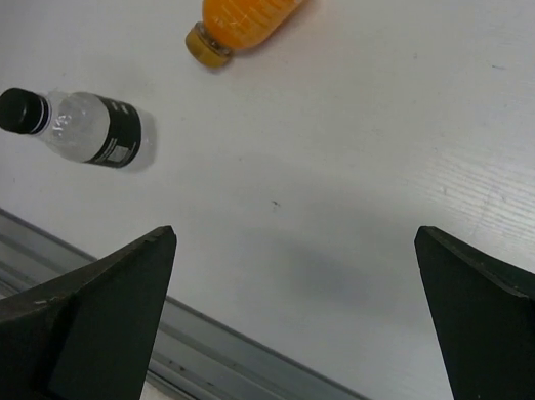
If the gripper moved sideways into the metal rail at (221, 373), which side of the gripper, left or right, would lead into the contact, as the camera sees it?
left
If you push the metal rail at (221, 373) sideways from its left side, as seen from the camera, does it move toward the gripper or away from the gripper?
toward the gripper
